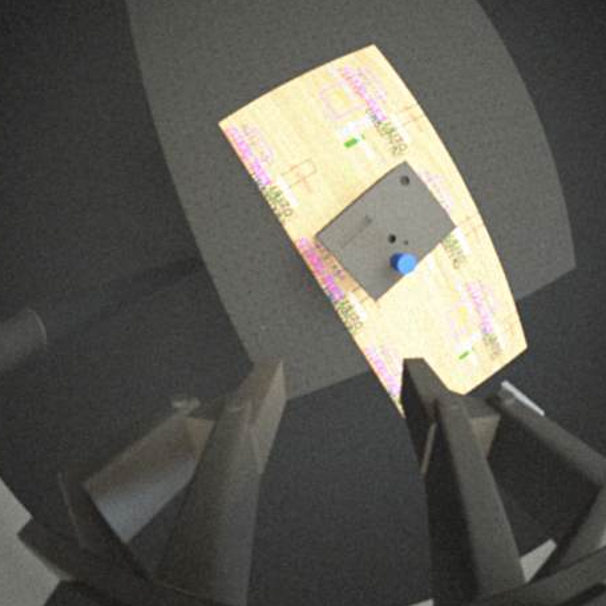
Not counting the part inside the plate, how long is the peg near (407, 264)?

2.8 cm

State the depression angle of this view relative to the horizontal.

76°

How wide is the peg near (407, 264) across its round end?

1.8 cm

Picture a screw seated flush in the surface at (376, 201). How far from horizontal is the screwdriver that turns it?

90°

